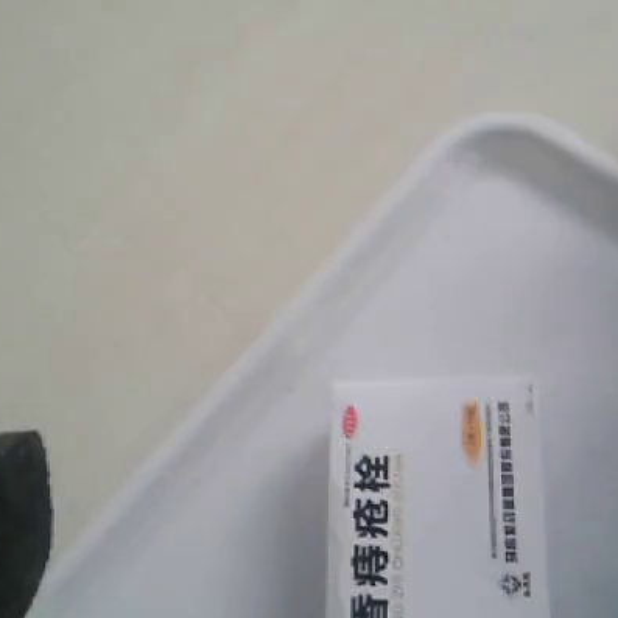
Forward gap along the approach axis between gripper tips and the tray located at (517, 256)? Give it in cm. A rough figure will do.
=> 15 cm.
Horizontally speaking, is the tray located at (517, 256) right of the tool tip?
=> Yes.
